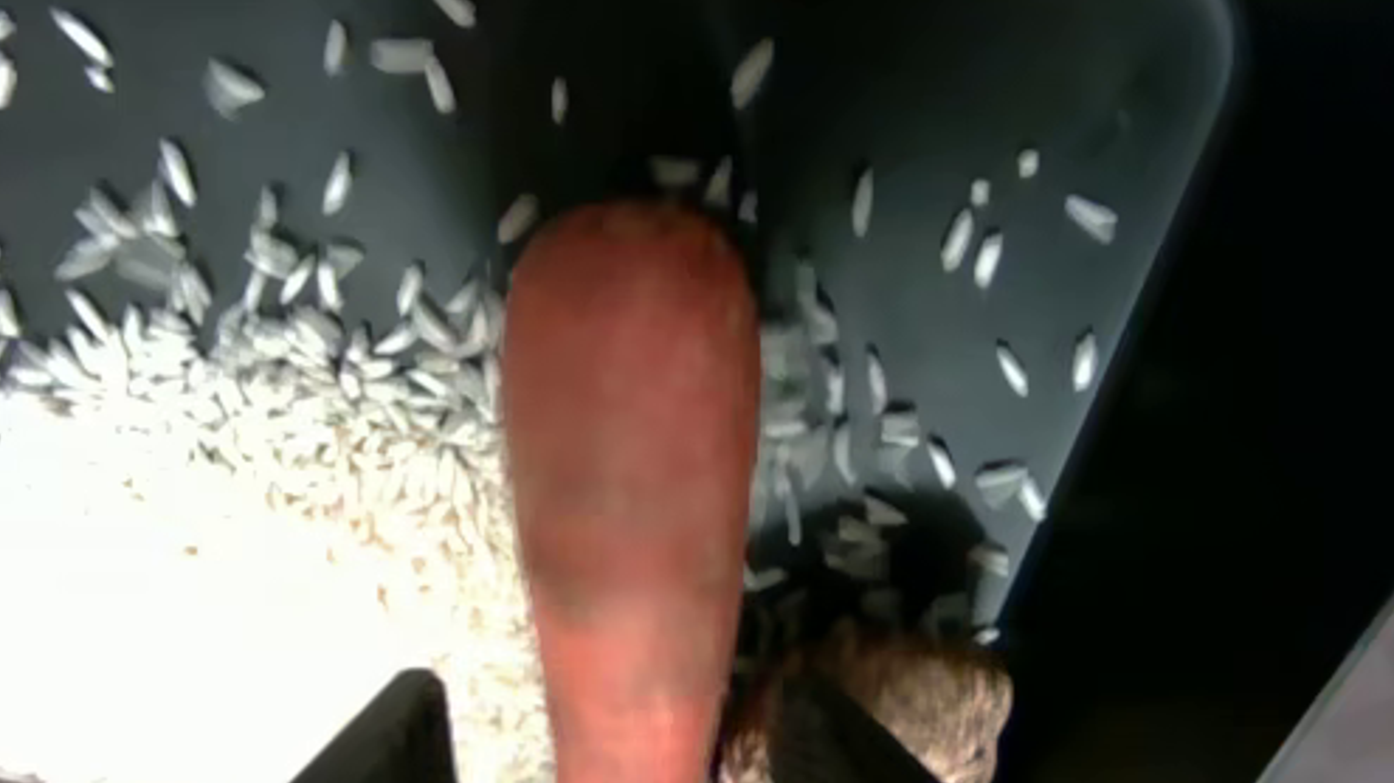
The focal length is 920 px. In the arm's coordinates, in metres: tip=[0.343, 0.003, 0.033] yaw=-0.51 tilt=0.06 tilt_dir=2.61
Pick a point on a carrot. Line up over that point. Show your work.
Carrot: at (632, 350)
Spot straight below the gripper: (608, 631)
Gap right in the picture ≈ 0.002 m
Gap up in the picture ≈ 0.037 m
Picture right, in the arm's axes = (cos(yaw), sin(yaw)) = (cos(-0.51), sin(-0.51)) = (0.873, -0.488)
Picture up, in the arm's axes = (-sin(yaw), cos(yaw)) = (0.488, 0.873)
Move = gap right × picture right + gap up × picture up = 0.002 × (0.873, -0.488) + 0.037 × (0.488, 0.873) = (0.020, 0.031) m
Target = tip + move = (0.343, 0.003) + (0.020, 0.031) = (0.363, 0.034) m
Distance to move = √(0.020² + 0.031²) = 0.037 m
Lined up to begin with (within 0.02 m)? 0.037 ≥ 0.02, so no
